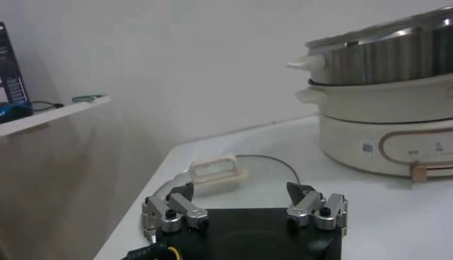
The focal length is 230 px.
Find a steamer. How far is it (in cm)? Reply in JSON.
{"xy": [386, 106], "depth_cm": 31.4}
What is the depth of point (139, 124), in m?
0.77
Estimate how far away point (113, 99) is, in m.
0.75
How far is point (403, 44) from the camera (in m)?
0.28
